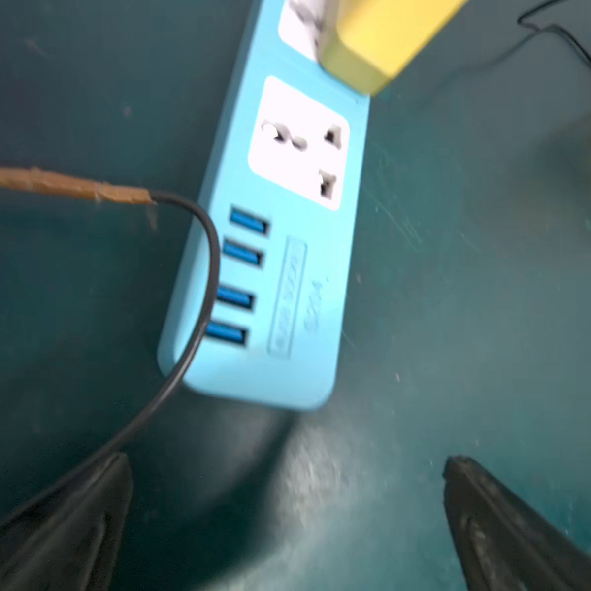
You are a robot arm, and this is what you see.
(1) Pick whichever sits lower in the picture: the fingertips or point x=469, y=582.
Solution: In the picture, point x=469, y=582 appears lower than the fingertips.
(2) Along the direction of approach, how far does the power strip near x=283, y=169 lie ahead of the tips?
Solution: 4.7 centimeters along the approach axis.
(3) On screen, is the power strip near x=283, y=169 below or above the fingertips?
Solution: In the photo, the power strip near x=283, y=169 is above the fingertips.
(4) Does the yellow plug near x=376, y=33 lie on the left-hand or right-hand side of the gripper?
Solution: I'm going with right.
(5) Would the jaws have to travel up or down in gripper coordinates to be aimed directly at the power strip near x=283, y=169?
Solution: Move the gripper up.
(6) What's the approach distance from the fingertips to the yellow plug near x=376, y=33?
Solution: It's 6.7 centimeters.
